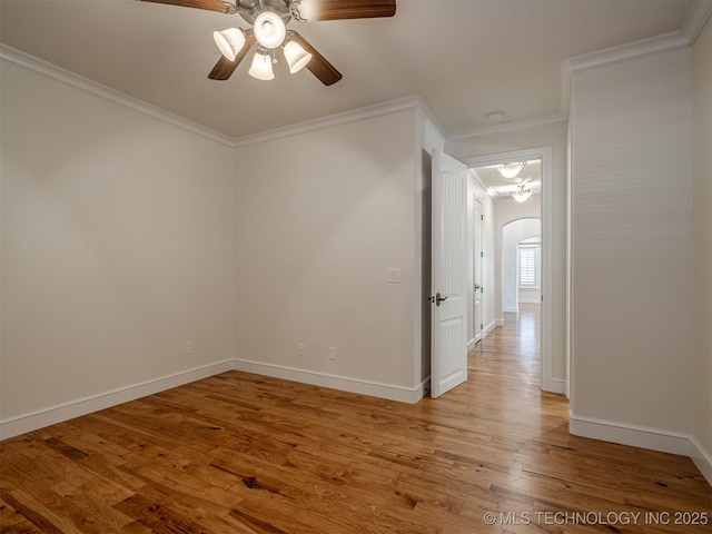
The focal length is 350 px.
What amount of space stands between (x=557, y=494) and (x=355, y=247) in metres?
2.42

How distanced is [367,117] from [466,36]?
127 centimetres

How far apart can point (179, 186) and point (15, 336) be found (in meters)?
1.89

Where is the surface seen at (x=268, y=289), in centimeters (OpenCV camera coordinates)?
(-102, 27, 408)

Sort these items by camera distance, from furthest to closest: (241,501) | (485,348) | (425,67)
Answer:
1. (485,348)
2. (425,67)
3. (241,501)

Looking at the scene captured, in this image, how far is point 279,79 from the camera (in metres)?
2.87

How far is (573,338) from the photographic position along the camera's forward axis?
263 cm

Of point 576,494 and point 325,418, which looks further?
point 325,418

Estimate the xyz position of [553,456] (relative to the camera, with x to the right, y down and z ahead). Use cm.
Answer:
(129, 124, 228)

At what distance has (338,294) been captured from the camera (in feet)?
11.8

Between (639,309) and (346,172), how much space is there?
8.75 ft

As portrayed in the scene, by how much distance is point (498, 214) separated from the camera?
26.1 feet

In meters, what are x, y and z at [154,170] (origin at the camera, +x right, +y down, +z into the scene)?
(-2.00, -0.95, 3.46)

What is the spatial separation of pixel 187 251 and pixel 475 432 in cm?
328

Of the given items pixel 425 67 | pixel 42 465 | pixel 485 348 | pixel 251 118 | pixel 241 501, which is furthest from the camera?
pixel 485 348

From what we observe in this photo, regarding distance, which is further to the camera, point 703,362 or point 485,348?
point 485,348

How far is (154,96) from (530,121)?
146 inches

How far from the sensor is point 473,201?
5516 mm

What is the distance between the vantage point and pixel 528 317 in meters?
9.41

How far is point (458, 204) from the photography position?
3.74 meters

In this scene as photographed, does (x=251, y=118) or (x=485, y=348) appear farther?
(x=485, y=348)

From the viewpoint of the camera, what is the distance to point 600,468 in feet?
7.00

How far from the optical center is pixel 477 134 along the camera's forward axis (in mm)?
3920
